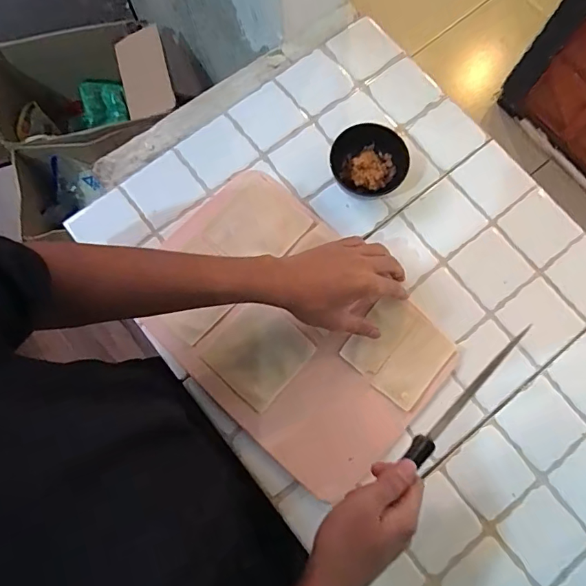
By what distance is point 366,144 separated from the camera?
0.568 m

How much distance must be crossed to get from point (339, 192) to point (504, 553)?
441mm

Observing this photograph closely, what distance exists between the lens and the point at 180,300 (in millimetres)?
433

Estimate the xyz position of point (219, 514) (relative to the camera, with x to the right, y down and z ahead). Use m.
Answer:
(-0.089, 0.266, 0.555)

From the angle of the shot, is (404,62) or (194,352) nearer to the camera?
(194,352)

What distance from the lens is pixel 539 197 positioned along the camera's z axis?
22.97 inches

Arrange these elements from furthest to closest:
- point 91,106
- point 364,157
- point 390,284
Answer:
point 91,106 → point 364,157 → point 390,284

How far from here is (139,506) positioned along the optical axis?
0.543 metres

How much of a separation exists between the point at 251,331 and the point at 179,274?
0.138 meters

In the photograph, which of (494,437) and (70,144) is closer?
(494,437)

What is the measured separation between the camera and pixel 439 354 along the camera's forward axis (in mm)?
529

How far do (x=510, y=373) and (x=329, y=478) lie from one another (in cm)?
24.0

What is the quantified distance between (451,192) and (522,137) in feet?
4.105

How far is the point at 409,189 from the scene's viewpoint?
0.584 m

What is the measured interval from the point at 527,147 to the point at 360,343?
1422 millimetres

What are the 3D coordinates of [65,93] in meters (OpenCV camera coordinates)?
(-0.524, -0.459, 1.068)

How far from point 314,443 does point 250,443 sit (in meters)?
0.071

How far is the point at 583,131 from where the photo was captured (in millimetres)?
1455

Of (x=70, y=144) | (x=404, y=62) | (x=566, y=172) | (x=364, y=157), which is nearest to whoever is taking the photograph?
(x=364, y=157)

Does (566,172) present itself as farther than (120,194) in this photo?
Yes

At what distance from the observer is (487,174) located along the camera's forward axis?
1.938 ft

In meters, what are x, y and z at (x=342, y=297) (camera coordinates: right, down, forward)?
(0.049, 0.004, 0.466)

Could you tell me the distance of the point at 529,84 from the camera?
147.3cm
